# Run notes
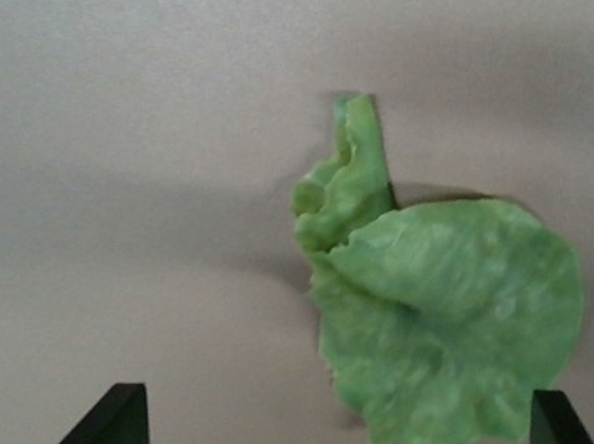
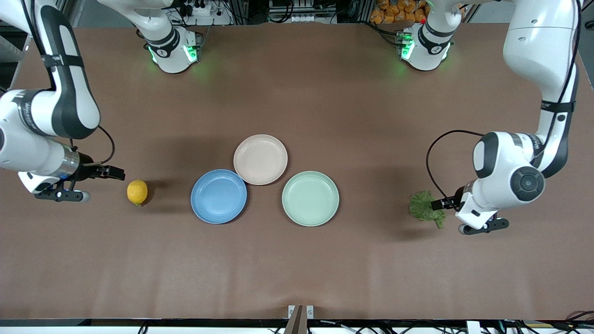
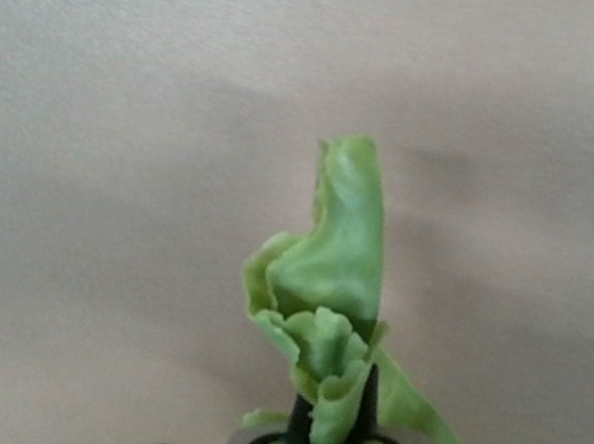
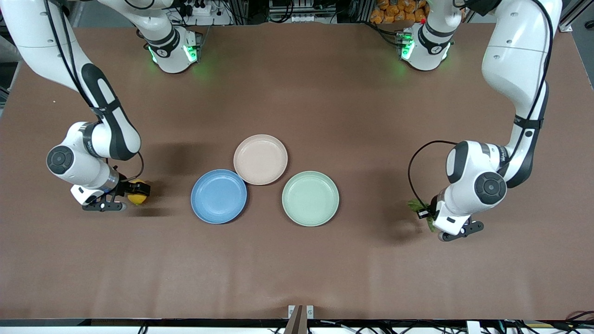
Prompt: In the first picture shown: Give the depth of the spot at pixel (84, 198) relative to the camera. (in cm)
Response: 25.8 cm.

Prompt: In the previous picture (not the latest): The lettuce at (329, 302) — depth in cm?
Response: 13.9 cm.

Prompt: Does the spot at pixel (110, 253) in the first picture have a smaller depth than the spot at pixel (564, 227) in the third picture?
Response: No.

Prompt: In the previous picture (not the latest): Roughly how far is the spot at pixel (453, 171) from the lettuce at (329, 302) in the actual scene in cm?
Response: 8.1 cm.

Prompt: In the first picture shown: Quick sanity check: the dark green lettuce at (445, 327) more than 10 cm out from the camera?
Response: Yes.

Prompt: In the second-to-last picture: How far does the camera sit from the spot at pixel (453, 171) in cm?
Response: 20.0 cm.

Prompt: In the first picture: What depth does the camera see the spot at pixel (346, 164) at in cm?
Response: 22.6 cm.

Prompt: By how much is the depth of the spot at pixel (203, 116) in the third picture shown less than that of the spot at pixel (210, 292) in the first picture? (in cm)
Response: 5.6 cm.

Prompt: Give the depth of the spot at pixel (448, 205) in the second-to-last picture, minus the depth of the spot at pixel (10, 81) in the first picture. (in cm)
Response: -4.6 cm.

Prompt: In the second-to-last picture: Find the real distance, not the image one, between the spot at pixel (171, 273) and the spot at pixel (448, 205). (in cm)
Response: 9.2 cm.

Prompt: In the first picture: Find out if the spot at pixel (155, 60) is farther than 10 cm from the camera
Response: Yes.

